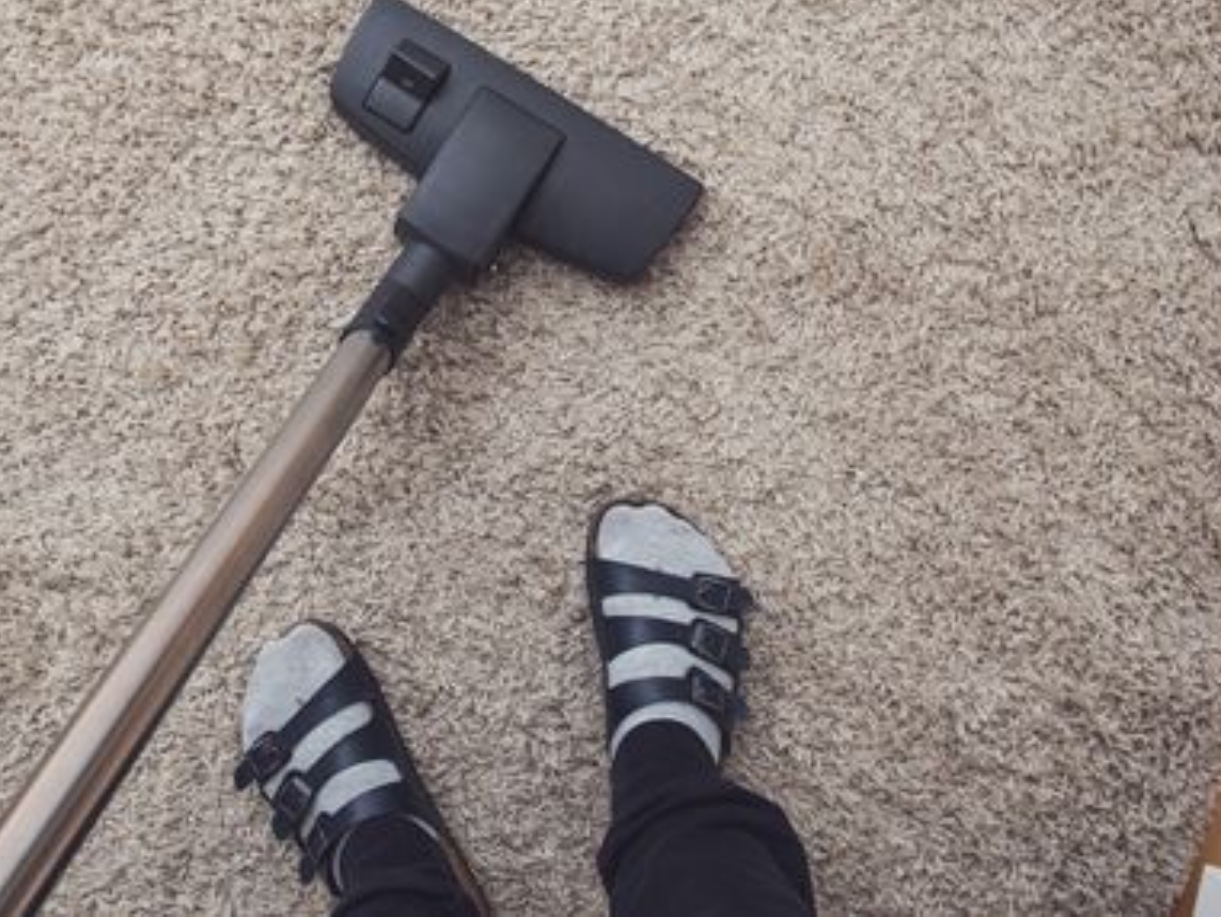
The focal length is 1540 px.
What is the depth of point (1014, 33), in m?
1.139
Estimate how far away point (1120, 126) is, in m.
1.137
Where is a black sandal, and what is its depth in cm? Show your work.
Position in the image: (668, 633)
Edges: (591, 521), (729, 751)
Apparent size = √((729 − 591)² + (751 − 521)²) = 268 px
Actual size ≈ 19.0 cm
Distance = focal length × actual size / apparent size = 1540 × 19.0 / 268 = 109.2 cm
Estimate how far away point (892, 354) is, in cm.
112.2
